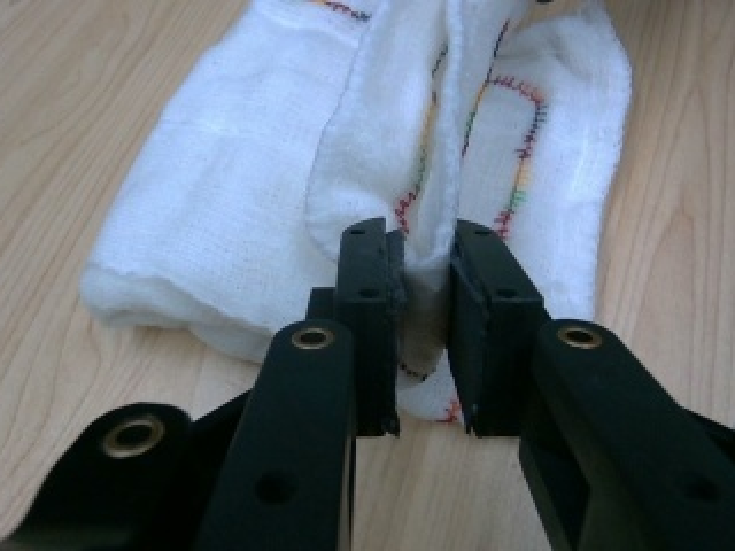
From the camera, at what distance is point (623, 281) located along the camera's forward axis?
142mm

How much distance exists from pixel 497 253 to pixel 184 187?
0.282ft

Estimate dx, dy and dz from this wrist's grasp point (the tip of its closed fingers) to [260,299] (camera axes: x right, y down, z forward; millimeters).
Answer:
(-38, 4, 8)

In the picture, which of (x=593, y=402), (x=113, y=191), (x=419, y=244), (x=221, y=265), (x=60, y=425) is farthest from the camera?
(x=113, y=191)

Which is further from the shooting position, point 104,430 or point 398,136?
point 398,136

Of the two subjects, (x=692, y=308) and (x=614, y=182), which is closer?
(x=692, y=308)

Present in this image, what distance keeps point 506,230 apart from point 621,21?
111 mm

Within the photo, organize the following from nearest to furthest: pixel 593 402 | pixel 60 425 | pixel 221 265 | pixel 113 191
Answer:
pixel 593 402
pixel 221 265
pixel 60 425
pixel 113 191

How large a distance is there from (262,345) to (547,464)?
0.079 m

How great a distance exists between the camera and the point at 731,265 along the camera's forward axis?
5.52 inches

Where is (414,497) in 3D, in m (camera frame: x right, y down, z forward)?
(0.012, 0.055, 0.124)

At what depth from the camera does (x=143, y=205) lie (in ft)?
0.434

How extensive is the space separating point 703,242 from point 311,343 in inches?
5.14

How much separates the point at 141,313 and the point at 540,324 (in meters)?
0.104

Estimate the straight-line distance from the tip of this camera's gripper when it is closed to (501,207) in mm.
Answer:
50

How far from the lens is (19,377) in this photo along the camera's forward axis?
0.496 ft

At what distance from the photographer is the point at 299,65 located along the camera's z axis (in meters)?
0.147

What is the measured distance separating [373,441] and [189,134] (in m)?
0.099

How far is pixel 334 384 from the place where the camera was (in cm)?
6.4

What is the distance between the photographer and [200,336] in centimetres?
14.3

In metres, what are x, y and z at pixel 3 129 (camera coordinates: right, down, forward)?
(-0.144, -0.058, 0.200)

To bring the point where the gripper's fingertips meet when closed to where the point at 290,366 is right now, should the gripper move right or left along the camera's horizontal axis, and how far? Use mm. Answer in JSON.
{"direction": "left", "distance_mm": 23}

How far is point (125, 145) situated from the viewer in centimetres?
18.9

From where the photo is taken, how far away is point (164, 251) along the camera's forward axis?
124mm

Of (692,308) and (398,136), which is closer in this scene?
(398,136)

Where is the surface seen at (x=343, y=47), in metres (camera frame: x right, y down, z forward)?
(-0.007, -0.070, 0.153)

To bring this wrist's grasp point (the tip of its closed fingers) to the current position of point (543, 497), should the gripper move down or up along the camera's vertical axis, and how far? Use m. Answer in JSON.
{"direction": "down", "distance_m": 0.031}
